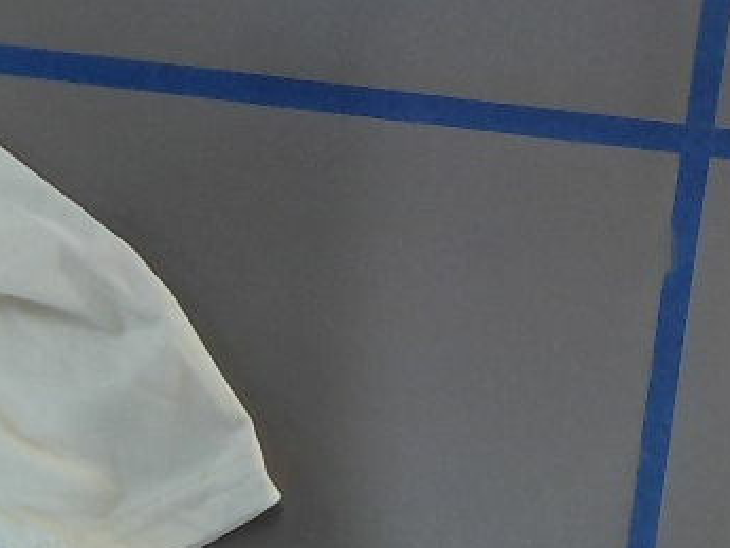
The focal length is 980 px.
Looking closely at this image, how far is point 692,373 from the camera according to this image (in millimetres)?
330

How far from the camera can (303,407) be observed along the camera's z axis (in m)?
0.343

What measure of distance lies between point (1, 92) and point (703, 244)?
245 millimetres

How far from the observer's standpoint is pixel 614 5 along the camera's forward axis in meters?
0.326

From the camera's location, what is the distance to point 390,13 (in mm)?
332

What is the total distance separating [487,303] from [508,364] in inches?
0.89

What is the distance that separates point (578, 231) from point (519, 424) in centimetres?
7.0

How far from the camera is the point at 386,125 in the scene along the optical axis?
0.334 m

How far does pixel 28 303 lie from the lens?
0.346m

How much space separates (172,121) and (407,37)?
0.278 ft

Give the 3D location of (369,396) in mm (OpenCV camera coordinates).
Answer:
(2, 43, 340)

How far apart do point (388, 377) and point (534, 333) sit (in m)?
0.053

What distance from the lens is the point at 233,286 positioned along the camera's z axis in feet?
1.125

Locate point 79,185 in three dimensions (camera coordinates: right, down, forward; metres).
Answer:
(-0.098, -0.030, 0.346)

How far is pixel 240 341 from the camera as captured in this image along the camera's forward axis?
34.4cm

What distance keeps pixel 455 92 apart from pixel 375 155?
0.035 m

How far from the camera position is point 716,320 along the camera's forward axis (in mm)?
328

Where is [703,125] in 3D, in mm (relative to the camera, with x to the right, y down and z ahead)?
(115, -50, 325)
